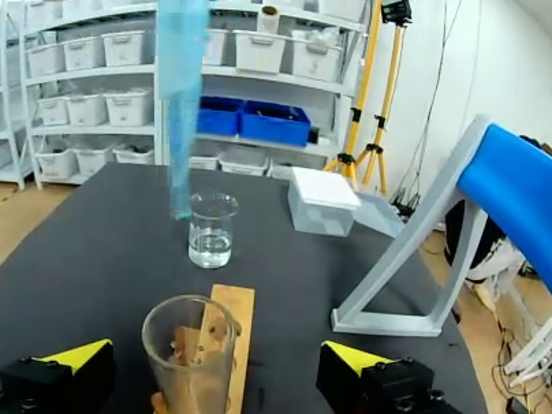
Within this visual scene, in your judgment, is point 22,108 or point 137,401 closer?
point 137,401

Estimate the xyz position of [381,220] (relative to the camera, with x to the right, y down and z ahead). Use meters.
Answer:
(0.202, 0.021, 0.522)

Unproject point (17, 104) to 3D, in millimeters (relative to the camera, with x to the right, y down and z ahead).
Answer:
(-2393, -1133, 1823)

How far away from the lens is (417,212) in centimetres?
25.3

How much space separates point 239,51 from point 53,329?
1.585 m

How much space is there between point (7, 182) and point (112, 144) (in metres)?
1.295

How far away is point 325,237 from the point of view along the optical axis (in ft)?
1.589

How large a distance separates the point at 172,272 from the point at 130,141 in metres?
2.023

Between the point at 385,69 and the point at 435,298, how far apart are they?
2107mm

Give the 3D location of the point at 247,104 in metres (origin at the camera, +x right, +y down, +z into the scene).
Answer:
(-0.185, -0.777, 2.084)

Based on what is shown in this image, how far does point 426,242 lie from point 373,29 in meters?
1.673

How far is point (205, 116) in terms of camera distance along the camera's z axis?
5.386 feet

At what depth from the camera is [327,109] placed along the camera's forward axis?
2.196 m

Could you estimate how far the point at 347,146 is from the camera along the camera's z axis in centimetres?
172.4

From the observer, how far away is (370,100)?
2099 millimetres

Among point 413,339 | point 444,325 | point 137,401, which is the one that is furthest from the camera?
point 444,325

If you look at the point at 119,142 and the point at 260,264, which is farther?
the point at 119,142

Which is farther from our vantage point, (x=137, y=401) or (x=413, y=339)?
(x=413, y=339)

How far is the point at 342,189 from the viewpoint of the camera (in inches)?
20.11

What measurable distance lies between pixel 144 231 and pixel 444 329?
47.7 cm

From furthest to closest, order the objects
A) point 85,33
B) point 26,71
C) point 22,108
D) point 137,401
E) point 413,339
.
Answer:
point 22,108, point 85,33, point 26,71, point 413,339, point 137,401

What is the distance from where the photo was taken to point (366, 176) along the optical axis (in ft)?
6.522

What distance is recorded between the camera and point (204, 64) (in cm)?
157.6
